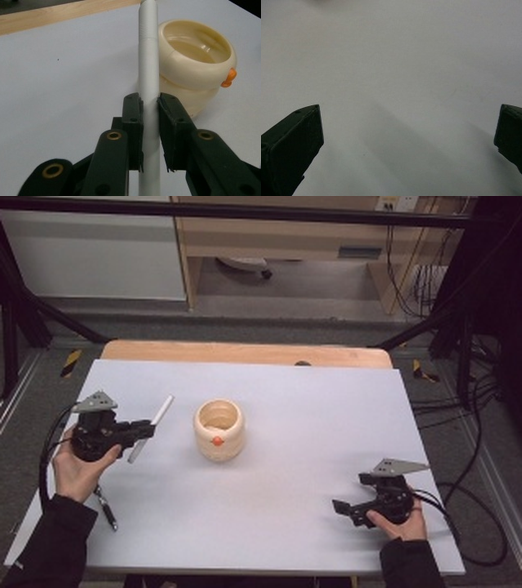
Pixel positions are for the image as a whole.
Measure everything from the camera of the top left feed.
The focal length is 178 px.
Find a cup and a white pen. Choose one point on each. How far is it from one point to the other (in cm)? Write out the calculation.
Cup: pixel (194, 69), depth: about 17.0 cm
White pen: pixel (148, 73), depth: about 9.8 cm
Difference across the image: about 5.3 cm
Depth difference = 17.0 - 9.8 = 7.2 cm
Distance = sqrt(difference across the image^2 + depth difference^2) = sqrt(5.3^2 + 7.2^2) = 8.9 cm
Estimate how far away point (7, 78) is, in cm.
24.1
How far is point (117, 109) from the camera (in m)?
0.241
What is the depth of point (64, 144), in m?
0.201
